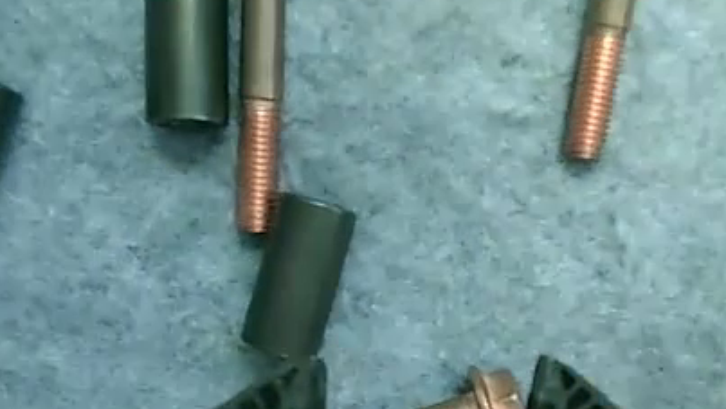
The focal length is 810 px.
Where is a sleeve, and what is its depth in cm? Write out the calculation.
Pixel: (298, 272)
Endpoints: (276, 358), (319, 200)
Apparent size = √((319 - 276)² + (358 - 200)²) = 164 px
Real size ≈ 3.5 cm
Distance from the camera = focal length × real size / apparent size = 810 × 3.5 / 164 = 17.3 cm
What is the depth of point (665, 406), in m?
0.186
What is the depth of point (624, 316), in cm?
18.6
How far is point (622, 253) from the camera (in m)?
0.186
